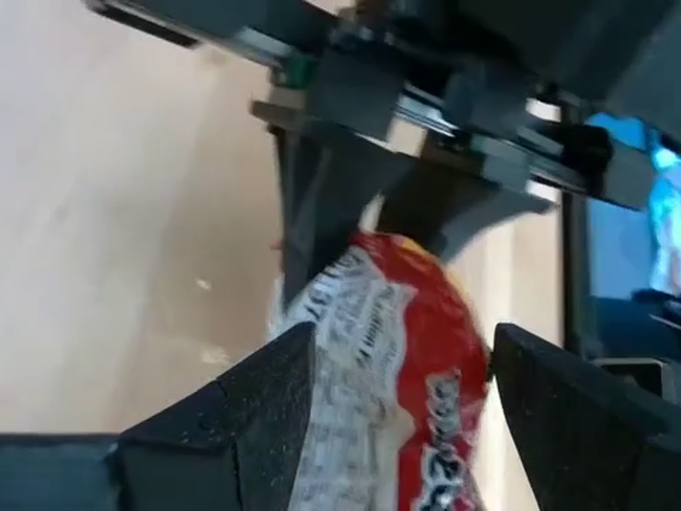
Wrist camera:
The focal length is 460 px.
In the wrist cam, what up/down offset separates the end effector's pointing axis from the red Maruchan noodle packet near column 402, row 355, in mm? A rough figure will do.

Down 7 mm

